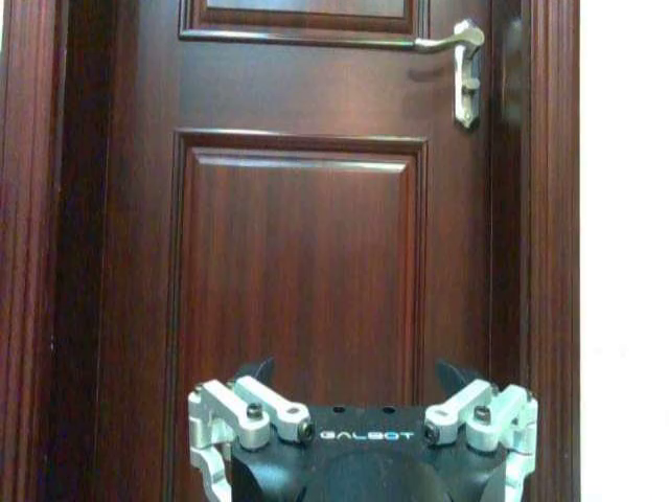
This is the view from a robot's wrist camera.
At what distance from the camera does the metal handle at (460,63) appear?

23.9 inches

Tell me the distance from the viewpoint to the spot at (43,267).

19.3 inches

Give the depth of the spot at (373,55) relative to the camera.

24.4 inches

